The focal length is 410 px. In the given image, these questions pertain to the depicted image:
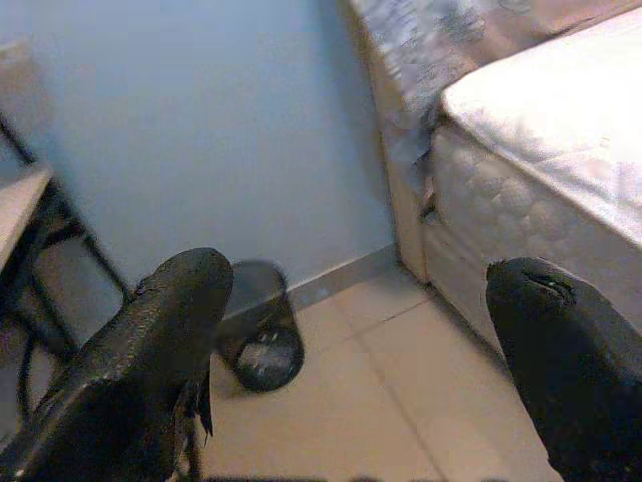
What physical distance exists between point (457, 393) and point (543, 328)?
3.115 feet

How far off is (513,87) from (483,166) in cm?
15.2

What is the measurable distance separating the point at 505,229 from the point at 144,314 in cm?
77.3

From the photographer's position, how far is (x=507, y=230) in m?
0.75

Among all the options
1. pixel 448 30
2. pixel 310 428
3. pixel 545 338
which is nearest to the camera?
pixel 545 338

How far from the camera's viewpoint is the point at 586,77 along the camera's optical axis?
0.71 meters

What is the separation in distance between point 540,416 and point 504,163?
27.64 inches

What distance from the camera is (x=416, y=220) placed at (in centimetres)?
105.3

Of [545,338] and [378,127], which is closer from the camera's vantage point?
[545,338]

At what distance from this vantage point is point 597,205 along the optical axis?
1.801ft

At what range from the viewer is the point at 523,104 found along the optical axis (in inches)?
27.66

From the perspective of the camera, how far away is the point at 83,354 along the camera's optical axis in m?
0.06

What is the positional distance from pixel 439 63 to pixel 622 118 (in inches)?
12.89

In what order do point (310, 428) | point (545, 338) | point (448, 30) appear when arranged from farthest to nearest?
point (310, 428)
point (448, 30)
point (545, 338)

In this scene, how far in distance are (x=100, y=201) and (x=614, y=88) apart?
98.9 cm

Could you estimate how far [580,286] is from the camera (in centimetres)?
7.8

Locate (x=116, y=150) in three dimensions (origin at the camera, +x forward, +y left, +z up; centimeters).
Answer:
(86.0, 43.1, 19.9)

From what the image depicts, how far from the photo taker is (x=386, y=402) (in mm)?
954

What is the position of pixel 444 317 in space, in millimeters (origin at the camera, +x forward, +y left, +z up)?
(1088, -320, -190)

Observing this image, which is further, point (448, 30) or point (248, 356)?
point (248, 356)

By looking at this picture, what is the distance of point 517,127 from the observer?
68.5 cm

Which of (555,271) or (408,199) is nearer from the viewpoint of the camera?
(555,271)

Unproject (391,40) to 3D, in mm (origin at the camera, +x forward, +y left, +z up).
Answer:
(763, -127, 381)
